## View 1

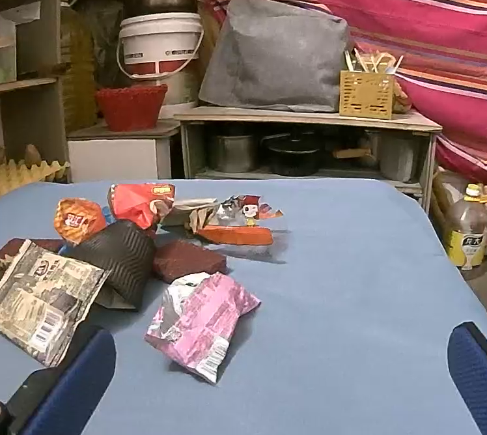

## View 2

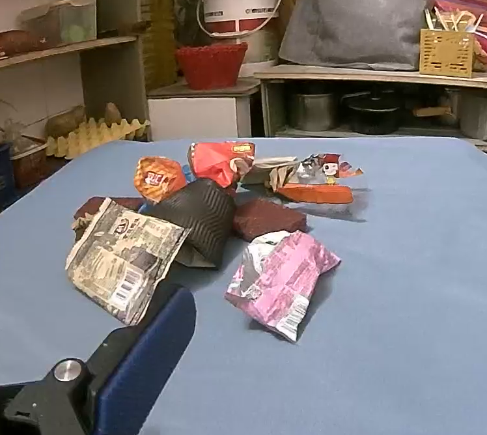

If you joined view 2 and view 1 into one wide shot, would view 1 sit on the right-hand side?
yes
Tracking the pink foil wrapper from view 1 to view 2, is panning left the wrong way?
yes
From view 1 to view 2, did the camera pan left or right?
left
